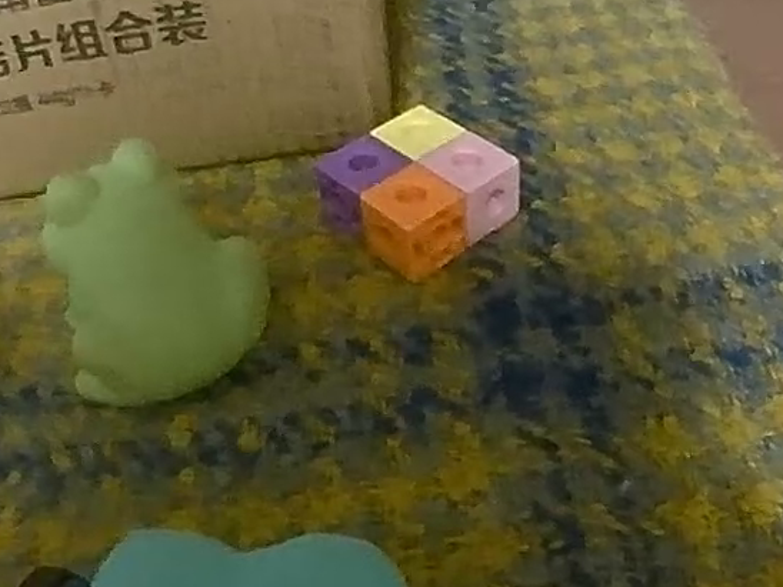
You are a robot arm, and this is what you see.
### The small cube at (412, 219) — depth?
Approximately 21.6cm.

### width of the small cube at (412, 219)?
Approximately 2.7cm.

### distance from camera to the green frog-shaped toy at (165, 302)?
Approximately 19.5cm.

